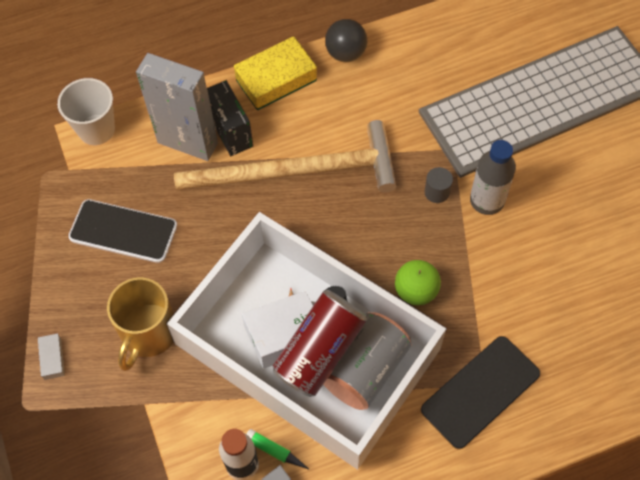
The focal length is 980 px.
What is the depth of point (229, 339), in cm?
133.5
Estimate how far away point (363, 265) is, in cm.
138.5
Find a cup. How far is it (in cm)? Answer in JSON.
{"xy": [88, 107], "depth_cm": 148.6}
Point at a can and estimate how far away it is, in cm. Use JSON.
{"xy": [368, 361], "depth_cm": 124.1}
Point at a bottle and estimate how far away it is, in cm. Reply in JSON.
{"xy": [493, 178], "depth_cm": 133.0}
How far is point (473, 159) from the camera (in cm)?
144.3
